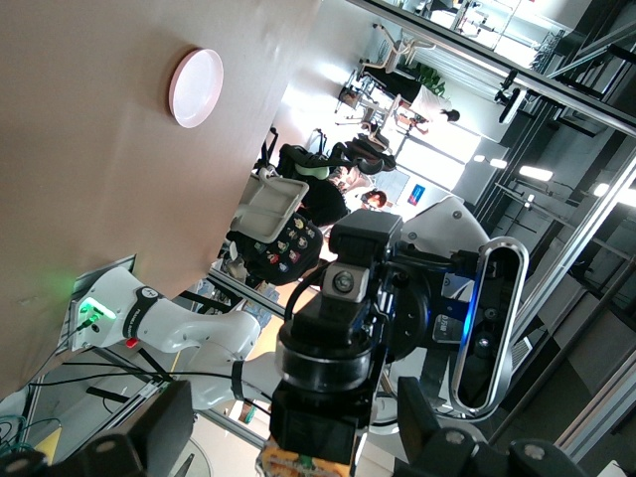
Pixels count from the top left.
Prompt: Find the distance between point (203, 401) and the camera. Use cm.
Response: Approximately 76.1 centimeters

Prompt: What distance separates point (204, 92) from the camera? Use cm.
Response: Approximately 92.4 centimeters

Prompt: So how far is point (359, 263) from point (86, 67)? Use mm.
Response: Approximately 610 millimeters

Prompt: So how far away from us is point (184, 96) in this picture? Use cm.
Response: Approximately 85.8 centimeters

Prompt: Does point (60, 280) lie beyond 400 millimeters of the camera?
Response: Yes

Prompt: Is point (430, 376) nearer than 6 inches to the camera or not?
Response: No

